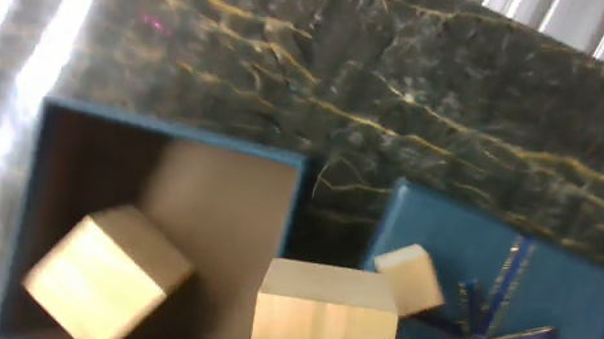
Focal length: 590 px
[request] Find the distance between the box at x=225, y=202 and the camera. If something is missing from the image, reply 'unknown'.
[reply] 37.3cm
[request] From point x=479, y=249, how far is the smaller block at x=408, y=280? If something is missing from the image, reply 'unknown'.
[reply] 5.2cm
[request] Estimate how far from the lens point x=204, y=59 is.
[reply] 37.4cm
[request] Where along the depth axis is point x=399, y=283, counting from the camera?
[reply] 30.6cm
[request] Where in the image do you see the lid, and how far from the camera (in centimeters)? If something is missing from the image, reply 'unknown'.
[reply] x=518, y=301, 32.9cm
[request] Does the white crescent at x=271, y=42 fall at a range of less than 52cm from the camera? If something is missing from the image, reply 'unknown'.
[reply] unknown
